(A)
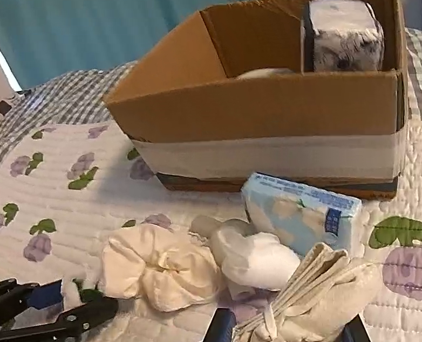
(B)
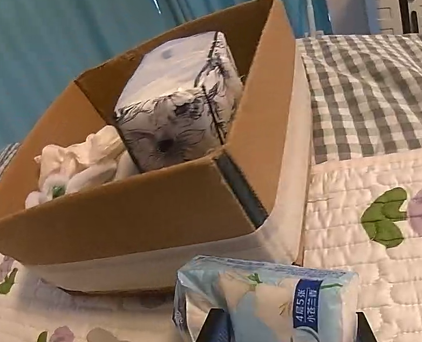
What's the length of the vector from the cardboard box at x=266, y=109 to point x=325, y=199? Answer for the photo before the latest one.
0.067 metres

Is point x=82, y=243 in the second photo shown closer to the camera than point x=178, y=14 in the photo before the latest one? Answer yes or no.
Yes

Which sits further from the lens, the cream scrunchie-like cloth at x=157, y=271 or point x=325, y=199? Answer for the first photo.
The cream scrunchie-like cloth at x=157, y=271

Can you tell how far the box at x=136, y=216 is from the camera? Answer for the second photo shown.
0.139 metres

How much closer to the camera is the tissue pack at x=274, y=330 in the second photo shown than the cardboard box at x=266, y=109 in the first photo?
0.108 metres

